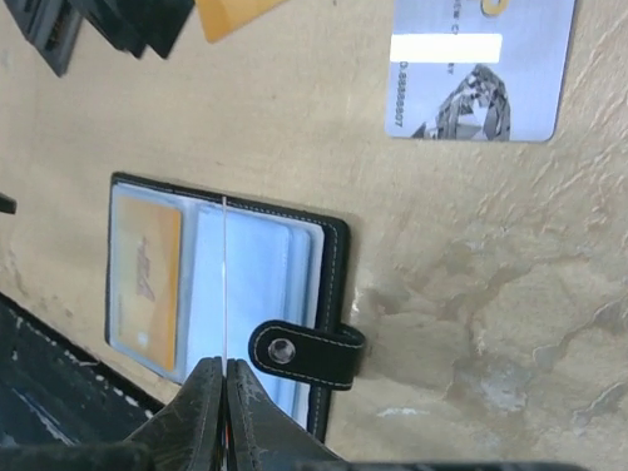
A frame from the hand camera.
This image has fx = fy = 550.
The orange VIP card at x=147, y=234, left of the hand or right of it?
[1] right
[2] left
2
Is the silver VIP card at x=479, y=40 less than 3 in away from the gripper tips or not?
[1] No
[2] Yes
1
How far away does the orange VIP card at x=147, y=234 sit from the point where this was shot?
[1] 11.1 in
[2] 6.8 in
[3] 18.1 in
1
